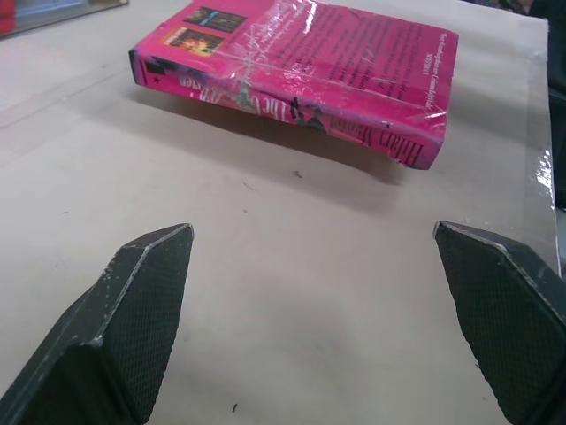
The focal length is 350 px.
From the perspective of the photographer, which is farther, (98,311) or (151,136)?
(151,136)

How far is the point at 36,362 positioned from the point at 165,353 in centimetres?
2.8

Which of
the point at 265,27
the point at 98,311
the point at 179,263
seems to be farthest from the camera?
the point at 265,27

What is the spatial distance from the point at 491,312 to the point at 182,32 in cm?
29.1

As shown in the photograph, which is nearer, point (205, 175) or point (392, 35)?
point (205, 175)

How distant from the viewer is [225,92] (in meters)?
0.250

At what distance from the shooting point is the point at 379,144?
228 millimetres

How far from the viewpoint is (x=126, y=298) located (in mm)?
62

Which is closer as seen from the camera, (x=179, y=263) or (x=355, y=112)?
(x=179, y=263)

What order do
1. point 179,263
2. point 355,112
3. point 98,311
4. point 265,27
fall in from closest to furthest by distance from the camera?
point 98,311 < point 179,263 < point 355,112 < point 265,27

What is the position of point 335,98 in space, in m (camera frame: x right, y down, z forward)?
(0.035, -0.077, 0.233)

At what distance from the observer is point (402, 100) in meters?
0.236

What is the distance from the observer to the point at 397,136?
0.221m

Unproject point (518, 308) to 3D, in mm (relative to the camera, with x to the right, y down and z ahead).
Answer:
(45, 18, 65)

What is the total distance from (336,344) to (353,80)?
0.183 metres

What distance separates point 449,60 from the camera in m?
0.275

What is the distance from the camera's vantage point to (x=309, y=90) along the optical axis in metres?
0.238

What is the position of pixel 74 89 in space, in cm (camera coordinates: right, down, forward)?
(-17.4, -10.4, 29.0)

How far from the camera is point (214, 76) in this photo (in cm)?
24.7

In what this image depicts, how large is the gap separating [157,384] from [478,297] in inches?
2.86

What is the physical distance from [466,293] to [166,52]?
25.9 cm

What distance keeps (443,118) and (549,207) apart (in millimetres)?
113

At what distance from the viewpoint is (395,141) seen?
223 millimetres
